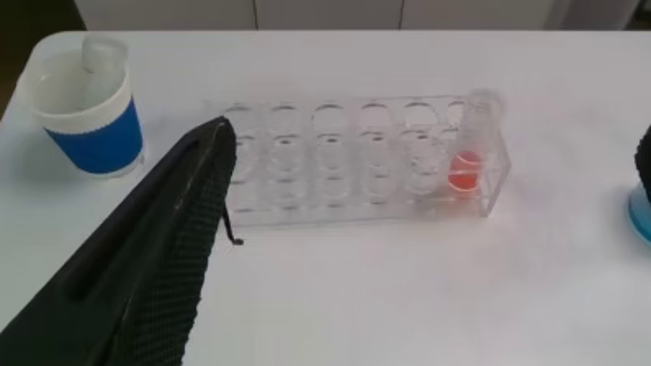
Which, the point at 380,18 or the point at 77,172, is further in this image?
the point at 380,18

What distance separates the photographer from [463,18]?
1302 millimetres

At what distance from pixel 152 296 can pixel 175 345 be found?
0.01m

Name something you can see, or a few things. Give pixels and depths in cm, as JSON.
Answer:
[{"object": "red tube", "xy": [470, 159], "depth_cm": 40.7}]

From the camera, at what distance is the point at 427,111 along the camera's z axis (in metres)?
0.44

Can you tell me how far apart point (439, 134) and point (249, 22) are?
3.703 feet

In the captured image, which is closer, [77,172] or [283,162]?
[283,162]

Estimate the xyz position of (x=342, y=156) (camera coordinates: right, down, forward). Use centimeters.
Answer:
(1.4, -2.1, 41.4)

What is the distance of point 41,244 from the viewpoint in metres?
0.44

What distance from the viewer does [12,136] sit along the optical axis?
0.50 m

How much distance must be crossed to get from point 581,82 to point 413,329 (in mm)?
337

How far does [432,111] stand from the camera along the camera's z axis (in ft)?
1.43

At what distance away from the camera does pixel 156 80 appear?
54.2cm

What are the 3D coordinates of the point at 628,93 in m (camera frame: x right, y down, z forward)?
(0.327, -0.096, 0.531)

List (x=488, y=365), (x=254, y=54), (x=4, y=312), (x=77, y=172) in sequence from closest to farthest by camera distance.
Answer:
(x=488, y=365) → (x=4, y=312) → (x=77, y=172) → (x=254, y=54)

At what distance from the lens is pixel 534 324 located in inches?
15.56

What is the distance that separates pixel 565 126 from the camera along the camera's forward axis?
19.92 inches

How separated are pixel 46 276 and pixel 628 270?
0.46 m
